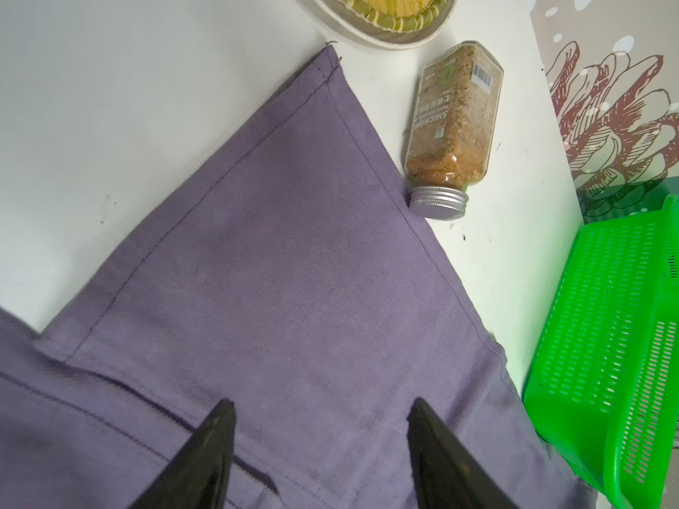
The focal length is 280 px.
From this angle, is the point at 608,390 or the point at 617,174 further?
the point at 617,174

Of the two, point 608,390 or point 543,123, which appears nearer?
point 608,390

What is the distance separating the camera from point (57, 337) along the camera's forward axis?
0.119 meters

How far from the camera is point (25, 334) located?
0.373 ft

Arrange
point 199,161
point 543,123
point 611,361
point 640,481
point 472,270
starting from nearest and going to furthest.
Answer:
point 199,161 → point 472,270 → point 611,361 → point 543,123 → point 640,481

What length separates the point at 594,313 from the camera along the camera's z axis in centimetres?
38.2

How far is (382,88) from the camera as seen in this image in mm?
225

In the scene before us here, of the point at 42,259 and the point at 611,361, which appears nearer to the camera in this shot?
the point at 42,259

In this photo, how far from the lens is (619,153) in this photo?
1.443 feet

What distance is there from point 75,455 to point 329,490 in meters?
0.162

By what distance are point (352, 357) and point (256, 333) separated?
0.080 meters

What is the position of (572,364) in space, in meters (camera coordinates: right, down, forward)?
(0.277, 0.124, 0.366)

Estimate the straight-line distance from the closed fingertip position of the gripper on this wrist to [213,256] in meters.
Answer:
0.101

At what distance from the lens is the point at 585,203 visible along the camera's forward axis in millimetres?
513

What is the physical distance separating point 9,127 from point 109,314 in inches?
3.29

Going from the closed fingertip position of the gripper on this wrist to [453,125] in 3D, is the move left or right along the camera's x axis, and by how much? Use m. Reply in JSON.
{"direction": "right", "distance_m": 0.086}

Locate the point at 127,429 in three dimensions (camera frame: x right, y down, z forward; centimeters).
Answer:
(-10.6, 8.2, 13.7)

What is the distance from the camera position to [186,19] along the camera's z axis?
5.62 inches

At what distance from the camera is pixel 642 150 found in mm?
424

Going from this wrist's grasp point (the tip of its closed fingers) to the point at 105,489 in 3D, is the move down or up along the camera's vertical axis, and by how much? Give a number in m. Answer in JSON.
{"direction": "down", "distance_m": 0.058}

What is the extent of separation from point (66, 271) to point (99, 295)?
0.054ft

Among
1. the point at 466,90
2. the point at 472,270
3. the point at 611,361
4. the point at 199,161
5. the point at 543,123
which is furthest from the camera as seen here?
the point at 543,123

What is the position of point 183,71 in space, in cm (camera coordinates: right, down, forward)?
(-8.3, -9.0, 14.4)

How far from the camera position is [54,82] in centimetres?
11.5

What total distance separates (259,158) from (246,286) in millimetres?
73

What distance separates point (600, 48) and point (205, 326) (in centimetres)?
53.2

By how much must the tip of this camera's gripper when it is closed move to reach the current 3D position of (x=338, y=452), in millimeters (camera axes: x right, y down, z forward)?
(5, 89, 119)
